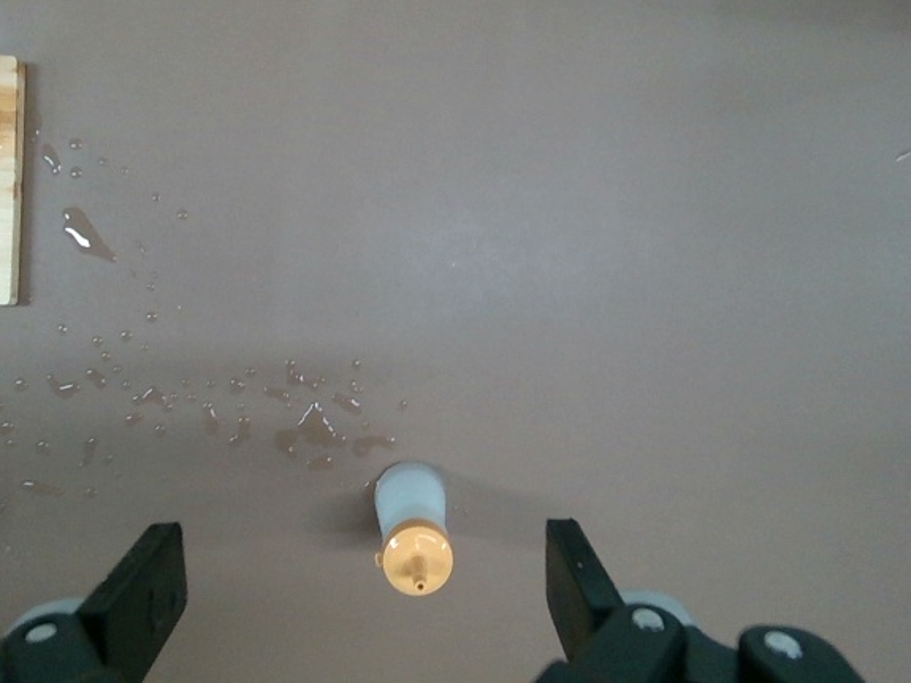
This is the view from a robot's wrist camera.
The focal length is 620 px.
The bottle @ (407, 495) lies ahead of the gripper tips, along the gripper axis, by 0.37 meters.
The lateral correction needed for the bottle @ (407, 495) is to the right.
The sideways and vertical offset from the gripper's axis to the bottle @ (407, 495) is 0.01 meters right and 0.16 meters down.
